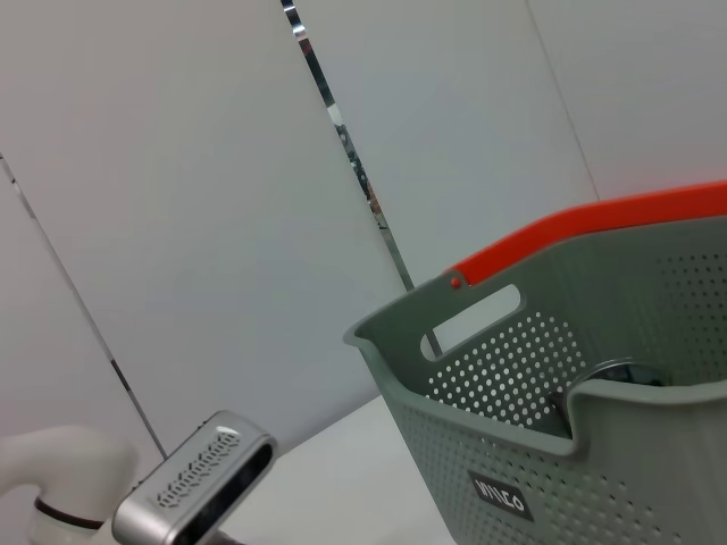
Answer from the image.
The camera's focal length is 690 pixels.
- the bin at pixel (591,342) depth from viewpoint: 64.0 centimeters
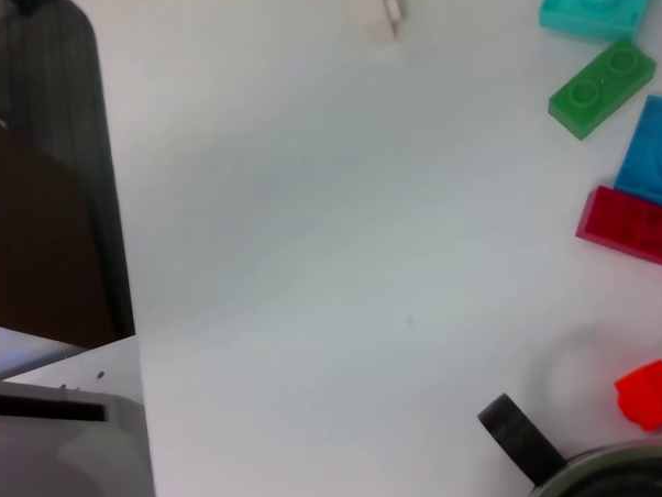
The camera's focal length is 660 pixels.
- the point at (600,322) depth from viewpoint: 20.9 centimeters
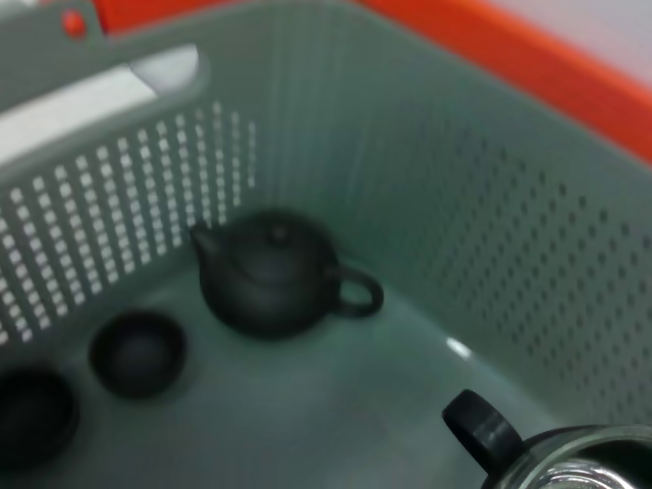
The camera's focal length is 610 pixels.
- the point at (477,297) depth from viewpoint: 33.5 centimeters
